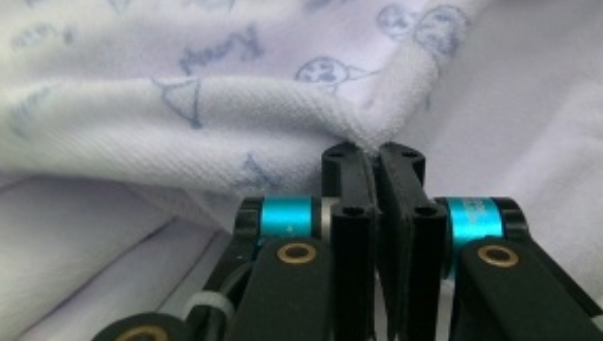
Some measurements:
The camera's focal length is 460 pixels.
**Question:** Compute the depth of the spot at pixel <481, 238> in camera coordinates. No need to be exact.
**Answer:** 77 mm.

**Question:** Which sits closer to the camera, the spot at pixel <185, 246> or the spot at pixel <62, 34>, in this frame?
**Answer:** The spot at pixel <185, 246>.

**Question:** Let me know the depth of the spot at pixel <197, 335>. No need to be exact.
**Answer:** 63 mm.

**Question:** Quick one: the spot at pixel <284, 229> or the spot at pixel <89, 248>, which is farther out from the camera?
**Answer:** The spot at pixel <89, 248>.

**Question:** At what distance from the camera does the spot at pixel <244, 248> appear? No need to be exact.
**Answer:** 82 mm.

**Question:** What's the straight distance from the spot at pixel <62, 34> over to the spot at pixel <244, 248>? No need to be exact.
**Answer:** 198 mm.

